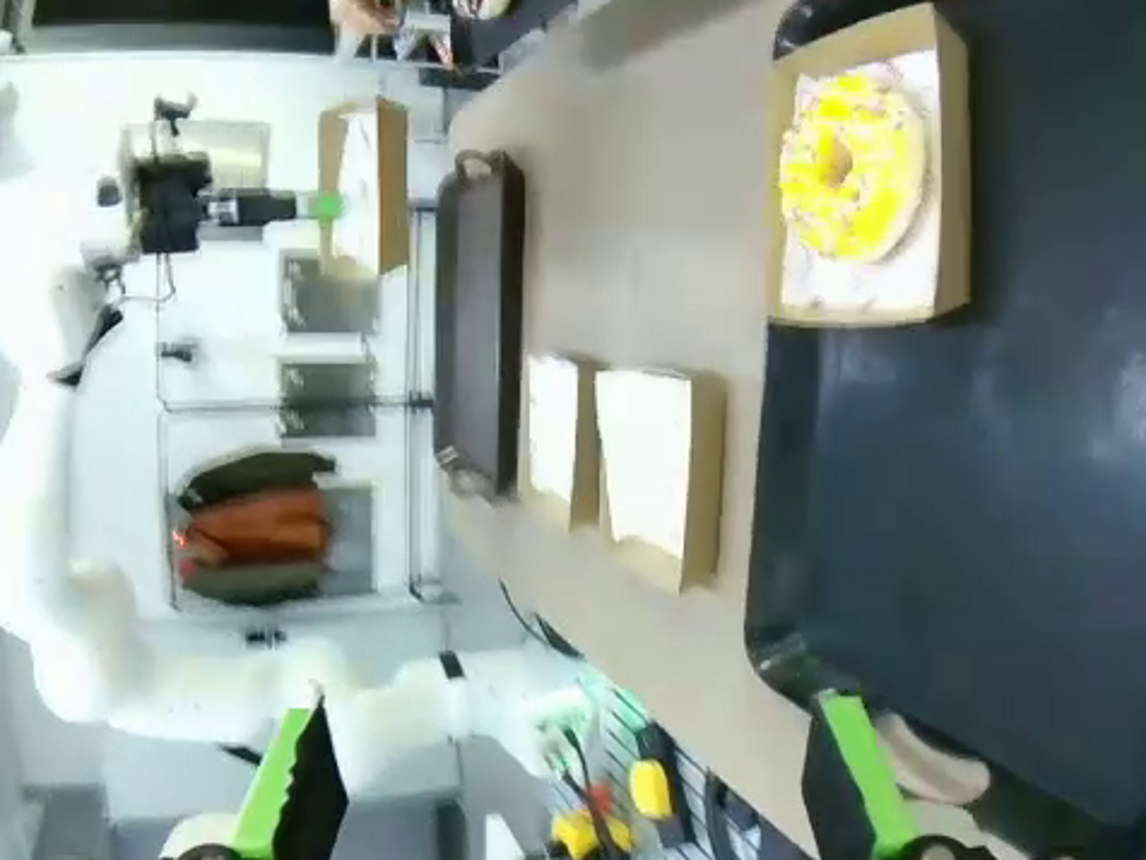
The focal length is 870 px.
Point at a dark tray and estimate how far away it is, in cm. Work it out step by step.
Position in the image: (465, 434)
Endpoints: (477, 492), (481, 155)
Span in the image = √((481 - 477)² + (492 - 155)²) = 337 px
True span ≈ 41.4 cm
Distance from the camera = focal length × true span / span in the image = 870 × 41.4 / 337 = 106.9 cm
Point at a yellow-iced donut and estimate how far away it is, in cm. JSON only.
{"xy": [855, 143], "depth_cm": 37.5}
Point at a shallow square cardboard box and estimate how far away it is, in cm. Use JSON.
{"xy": [916, 30], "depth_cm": 33.3}
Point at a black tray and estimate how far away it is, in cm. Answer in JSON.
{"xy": [1000, 482], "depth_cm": 35.4}
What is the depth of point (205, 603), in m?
4.36
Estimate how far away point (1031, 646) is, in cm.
33.7
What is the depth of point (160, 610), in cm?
428.4
